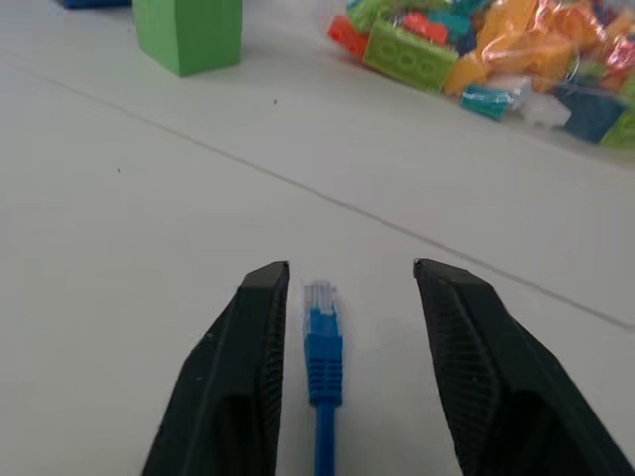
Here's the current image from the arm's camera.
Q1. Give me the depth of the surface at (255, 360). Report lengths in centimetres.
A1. 6.3

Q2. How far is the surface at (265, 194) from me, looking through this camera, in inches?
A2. 7.0

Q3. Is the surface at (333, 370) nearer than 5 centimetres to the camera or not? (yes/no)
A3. no

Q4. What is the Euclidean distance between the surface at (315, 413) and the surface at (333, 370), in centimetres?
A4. 1.2

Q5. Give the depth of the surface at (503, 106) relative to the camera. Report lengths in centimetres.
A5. 29.6

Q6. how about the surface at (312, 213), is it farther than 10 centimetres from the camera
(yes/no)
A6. yes

